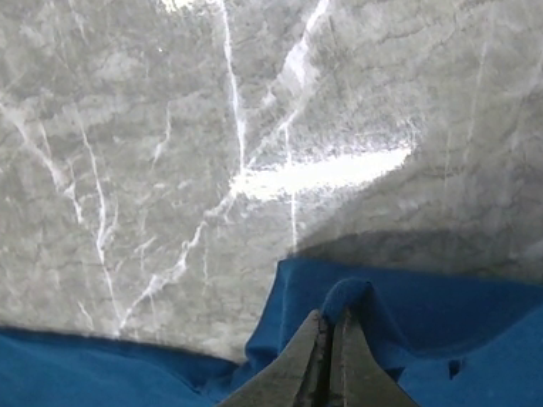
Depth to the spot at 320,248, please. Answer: From the lens, the spot at 320,248 is about 9.0 inches away.
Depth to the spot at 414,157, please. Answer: From the lens, the spot at 414,157 is about 7.5 inches away.
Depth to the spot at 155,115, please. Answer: From the lens, the spot at 155,115 is about 9.3 inches away.
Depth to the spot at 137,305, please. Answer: From the lens, the spot at 137,305 is about 11.9 inches away.
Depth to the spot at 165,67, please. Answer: From the lens, the spot at 165,67 is about 8.7 inches away.
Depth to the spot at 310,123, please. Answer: From the lens, the spot at 310,123 is about 8.0 inches away.
